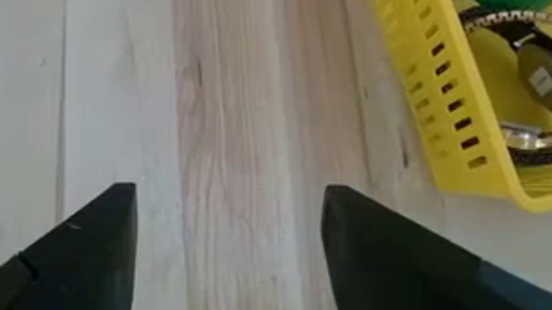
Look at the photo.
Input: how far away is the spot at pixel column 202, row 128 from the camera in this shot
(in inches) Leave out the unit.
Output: 9
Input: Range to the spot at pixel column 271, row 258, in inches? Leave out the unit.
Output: 9
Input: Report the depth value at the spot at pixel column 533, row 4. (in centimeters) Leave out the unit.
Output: 26
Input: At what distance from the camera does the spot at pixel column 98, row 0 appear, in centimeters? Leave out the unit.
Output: 23
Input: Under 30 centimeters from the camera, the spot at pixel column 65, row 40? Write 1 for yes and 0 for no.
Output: 1
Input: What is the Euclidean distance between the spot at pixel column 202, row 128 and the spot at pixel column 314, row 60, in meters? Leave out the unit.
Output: 0.06
